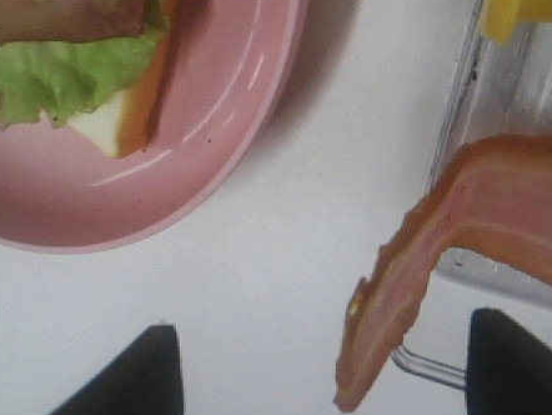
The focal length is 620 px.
Check the photo: how much farther is the point at (266, 393) than the point at (521, 358)?
Answer: 163mm
Need to know if the point at (533, 161) is further from the camera than the point at (390, 275).
Answer: Yes
Could you estimate how far the point at (23, 119) is from the camera?
Answer: 212mm
